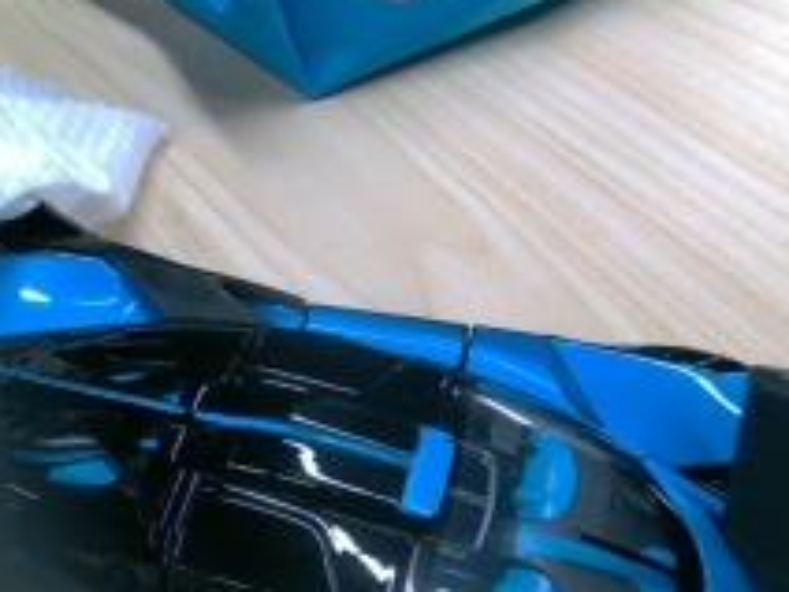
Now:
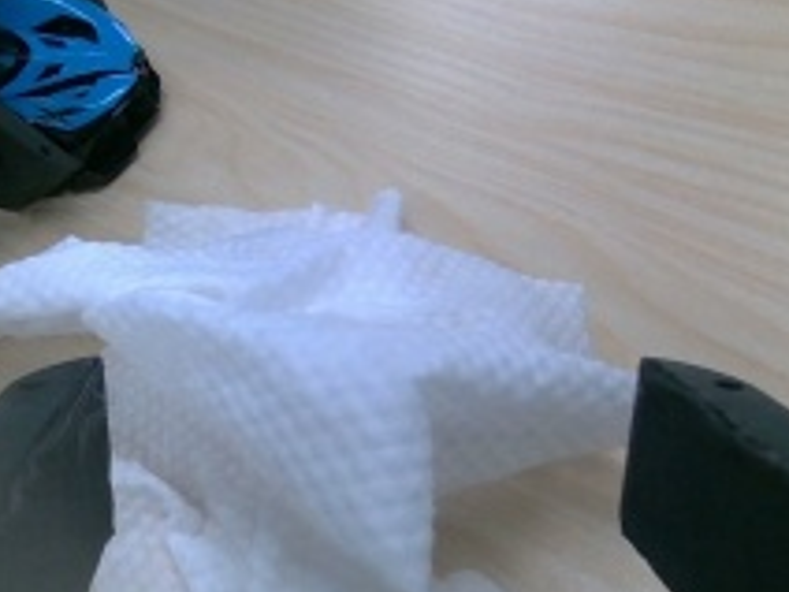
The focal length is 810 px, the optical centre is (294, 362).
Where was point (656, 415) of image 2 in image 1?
on the gripper
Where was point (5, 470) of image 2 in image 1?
on the gripper
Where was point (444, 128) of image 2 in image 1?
out of view
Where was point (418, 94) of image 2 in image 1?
out of view
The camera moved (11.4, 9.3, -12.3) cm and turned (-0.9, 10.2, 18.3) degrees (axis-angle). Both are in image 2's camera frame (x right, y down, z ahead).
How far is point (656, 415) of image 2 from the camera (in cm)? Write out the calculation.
In image 1: it moves with the camera, so can't triangulate
Depth by eye ≈ 8.9 cm
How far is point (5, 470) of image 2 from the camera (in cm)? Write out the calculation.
In image 1: it moves with the camera, so can't triangulate
Depth by eye ≈ 7.2 cm
